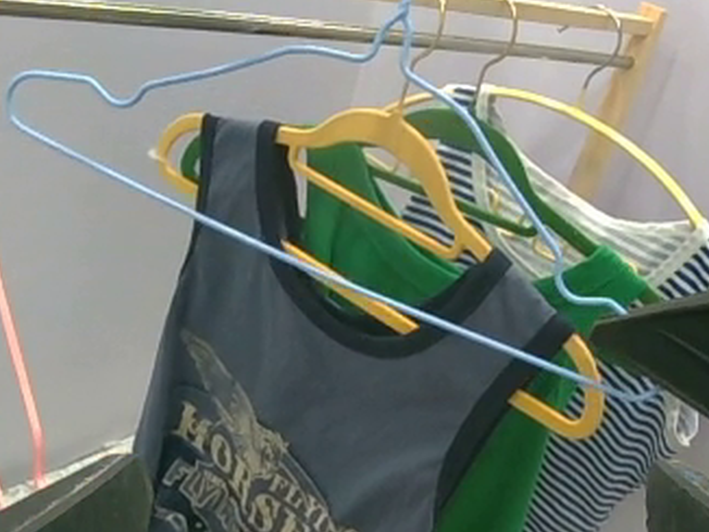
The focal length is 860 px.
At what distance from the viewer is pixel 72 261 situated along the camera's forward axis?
34.60 inches

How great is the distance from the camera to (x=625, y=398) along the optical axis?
655mm

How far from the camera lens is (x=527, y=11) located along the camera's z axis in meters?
0.59

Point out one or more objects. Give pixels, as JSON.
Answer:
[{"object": "bare blue wire hanger", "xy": [112, 172]}]

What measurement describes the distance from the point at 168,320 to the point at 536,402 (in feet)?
1.04

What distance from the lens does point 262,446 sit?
2.240 feet

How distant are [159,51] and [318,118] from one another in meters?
0.23

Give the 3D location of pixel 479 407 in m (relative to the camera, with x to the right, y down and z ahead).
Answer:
(0.083, 0.094, 0.556)

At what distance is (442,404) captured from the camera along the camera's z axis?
57.3 centimetres

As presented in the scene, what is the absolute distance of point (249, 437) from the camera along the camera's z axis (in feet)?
2.27

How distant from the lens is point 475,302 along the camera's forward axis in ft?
1.78

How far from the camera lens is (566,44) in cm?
68.6

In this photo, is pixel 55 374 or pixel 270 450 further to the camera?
pixel 55 374

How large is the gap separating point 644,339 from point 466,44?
252 millimetres

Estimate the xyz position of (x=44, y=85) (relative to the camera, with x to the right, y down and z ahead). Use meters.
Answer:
(-0.270, -0.155, 0.785)

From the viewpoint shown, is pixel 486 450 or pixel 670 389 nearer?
pixel 670 389

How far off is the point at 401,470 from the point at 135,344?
0.48 meters

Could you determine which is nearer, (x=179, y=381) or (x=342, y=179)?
(x=342, y=179)
